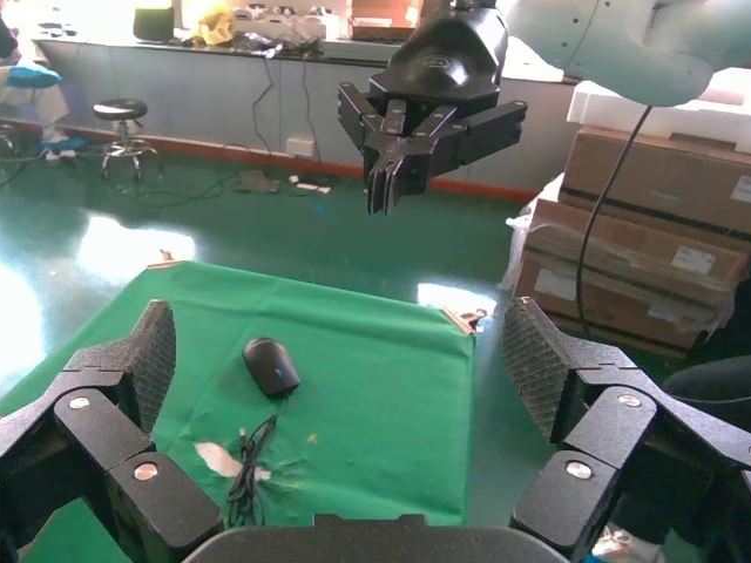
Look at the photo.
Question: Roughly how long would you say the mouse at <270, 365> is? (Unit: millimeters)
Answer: approx. 91mm

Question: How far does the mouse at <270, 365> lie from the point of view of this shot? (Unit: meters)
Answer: approx. 0.666m

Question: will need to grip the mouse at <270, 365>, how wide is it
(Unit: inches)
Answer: approx. 2.2in

